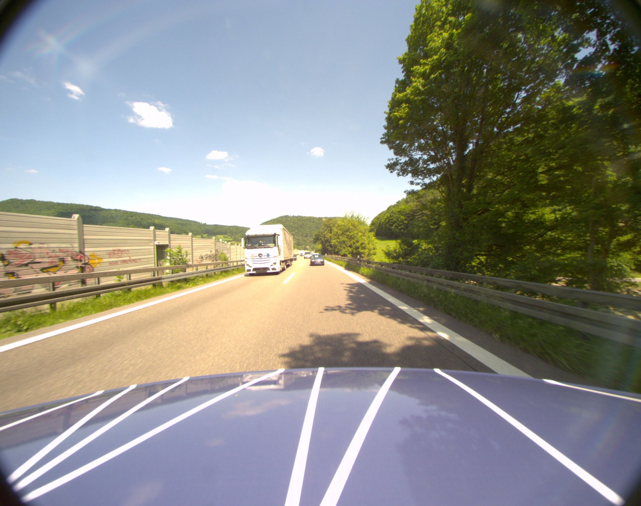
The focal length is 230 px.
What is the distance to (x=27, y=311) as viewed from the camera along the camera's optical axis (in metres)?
5.51

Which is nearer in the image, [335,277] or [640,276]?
[335,277]

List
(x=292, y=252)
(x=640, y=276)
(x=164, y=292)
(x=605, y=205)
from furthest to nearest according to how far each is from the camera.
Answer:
(x=640, y=276)
(x=292, y=252)
(x=164, y=292)
(x=605, y=205)

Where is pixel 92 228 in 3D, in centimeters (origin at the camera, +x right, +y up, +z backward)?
(-941, 109, -925)

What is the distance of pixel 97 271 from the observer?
9.49 m

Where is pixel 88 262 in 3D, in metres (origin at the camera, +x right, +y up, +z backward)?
(-9.43, -0.29, -9.09)

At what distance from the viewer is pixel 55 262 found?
26.1 ft

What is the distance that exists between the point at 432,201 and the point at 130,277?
21605mm

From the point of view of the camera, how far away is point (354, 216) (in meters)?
58.0

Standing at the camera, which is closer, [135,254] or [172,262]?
[135,254]

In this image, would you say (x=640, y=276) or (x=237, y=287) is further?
(x=640, y=276)

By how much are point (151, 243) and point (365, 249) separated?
44889 millimetres

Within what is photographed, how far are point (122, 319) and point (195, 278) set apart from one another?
8.03 meters

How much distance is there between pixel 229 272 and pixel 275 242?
17.5ft

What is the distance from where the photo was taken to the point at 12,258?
6.82 meters

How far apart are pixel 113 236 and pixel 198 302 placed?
18.8 ft

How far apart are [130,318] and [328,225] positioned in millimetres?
74646

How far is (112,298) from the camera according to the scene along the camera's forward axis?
8.22m

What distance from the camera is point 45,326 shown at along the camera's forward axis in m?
5.69

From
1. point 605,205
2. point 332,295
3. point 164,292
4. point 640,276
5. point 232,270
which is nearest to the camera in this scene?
point 605,205

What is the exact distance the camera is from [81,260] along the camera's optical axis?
8819 millimetres

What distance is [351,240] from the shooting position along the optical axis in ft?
171

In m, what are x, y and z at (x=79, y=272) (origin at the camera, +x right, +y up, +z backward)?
(-9.40, -0.65, -8.73)
